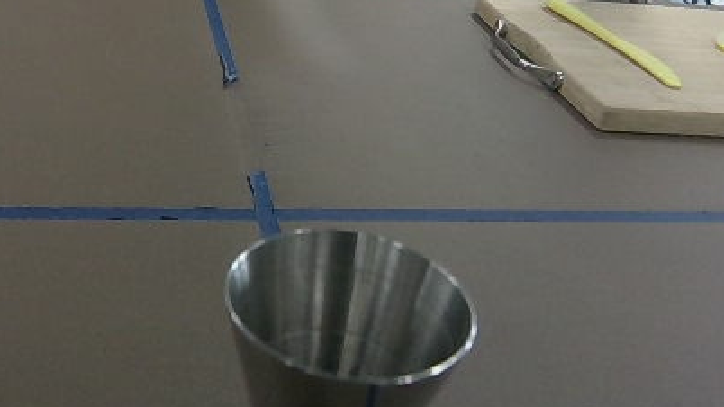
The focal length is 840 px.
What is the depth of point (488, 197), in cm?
44.2
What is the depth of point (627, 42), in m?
0.64
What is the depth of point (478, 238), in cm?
40.4
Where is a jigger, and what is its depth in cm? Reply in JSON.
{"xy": [353, 328], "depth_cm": 17.8}
